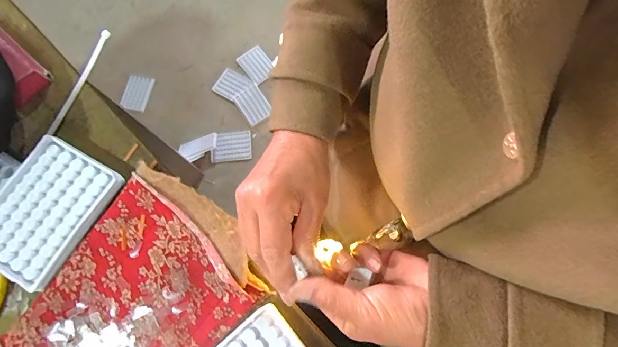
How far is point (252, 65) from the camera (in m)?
1.192
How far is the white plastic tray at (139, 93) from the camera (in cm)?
117.4
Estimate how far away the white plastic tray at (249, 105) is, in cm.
116.5
